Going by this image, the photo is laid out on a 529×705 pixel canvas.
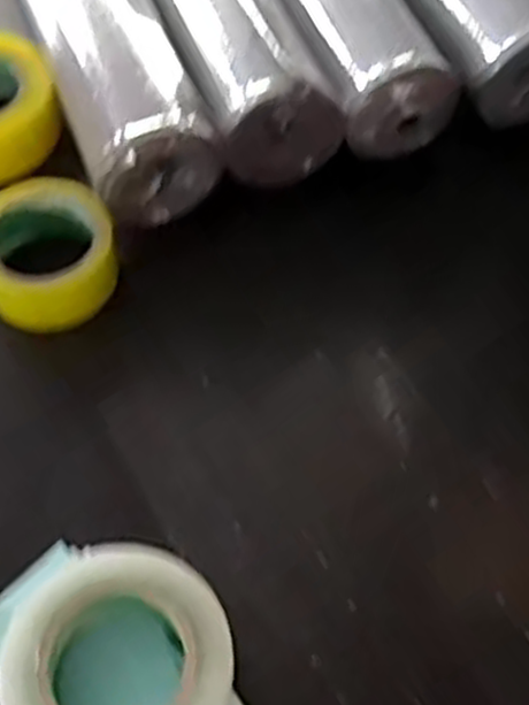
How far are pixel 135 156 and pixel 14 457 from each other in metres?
0.232

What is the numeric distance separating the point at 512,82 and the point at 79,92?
34.6 cm

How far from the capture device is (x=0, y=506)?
566 millimetres

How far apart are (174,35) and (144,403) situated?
0.301 metres

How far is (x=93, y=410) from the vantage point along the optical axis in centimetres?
60.7

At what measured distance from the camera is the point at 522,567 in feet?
1.848

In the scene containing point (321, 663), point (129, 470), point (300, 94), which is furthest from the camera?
point (300, 94)

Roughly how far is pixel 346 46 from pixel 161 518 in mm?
409

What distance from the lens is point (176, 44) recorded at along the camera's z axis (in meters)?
0.697

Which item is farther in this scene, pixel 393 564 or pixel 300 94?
pixel 300 94

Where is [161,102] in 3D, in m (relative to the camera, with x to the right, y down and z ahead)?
(-0.077, -0.187, 0.666)

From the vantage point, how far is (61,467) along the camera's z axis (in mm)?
586

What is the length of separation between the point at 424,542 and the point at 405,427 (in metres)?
0.080

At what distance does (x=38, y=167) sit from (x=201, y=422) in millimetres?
250

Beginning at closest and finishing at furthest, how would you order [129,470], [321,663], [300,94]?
[321,663] → [129,470] → [300,94]

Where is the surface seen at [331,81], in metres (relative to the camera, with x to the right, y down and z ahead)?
(0.052, -0.212, 0.693)

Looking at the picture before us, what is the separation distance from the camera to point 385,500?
1.912ft

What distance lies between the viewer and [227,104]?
671 mm

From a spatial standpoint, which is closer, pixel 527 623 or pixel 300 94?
pixel 527 623

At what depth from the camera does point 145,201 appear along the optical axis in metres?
0.655

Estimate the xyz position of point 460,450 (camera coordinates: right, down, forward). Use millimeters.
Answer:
(133, 66, 604)

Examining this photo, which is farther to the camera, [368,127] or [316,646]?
[368,127]

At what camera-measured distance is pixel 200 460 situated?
0.594m
